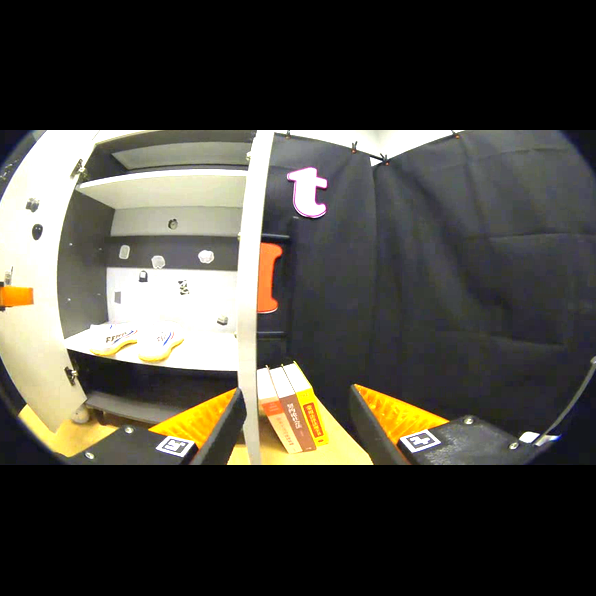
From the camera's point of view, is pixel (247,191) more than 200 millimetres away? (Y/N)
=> N.
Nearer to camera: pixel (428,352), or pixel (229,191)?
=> Pixel (229,191).
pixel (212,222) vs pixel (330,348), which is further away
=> Pixel (330,348).
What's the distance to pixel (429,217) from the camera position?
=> About 687 millimetres.
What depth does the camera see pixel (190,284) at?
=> About 628 millimetres.
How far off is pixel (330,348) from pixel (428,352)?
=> About 403 millimetres.
